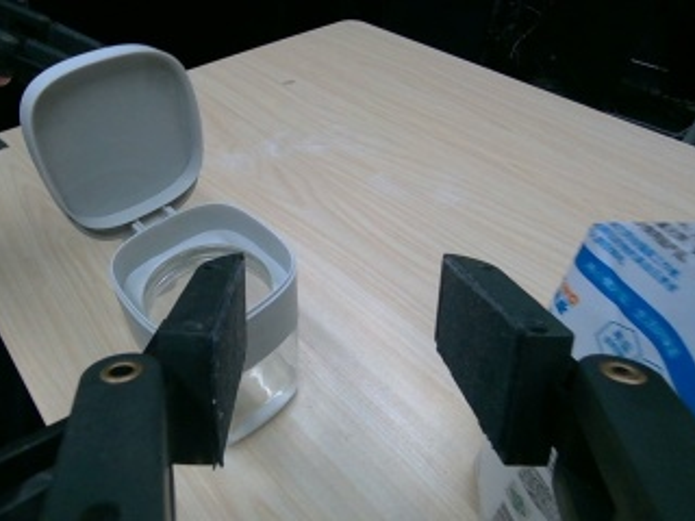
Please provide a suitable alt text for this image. A robotic gripper is positioned above a table near an open container and a printed package.
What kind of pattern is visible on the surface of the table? A light wood grain
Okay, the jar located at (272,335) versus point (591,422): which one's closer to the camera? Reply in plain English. For the jar located at (272,335) versus point (591,422), closer to the camera is point (591,422).
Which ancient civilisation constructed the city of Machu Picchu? The Inca civilisation
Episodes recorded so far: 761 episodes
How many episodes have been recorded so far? A total of 761 episodes have been recorded so far.
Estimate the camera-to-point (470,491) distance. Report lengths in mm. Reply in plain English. Point (470,491) is at a depth of 246 millimetres.
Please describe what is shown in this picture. Two dark gripper fingers extend over a light wooden table on which stand a clear container with an open grey lid and, to the right, a white package with blue printing.
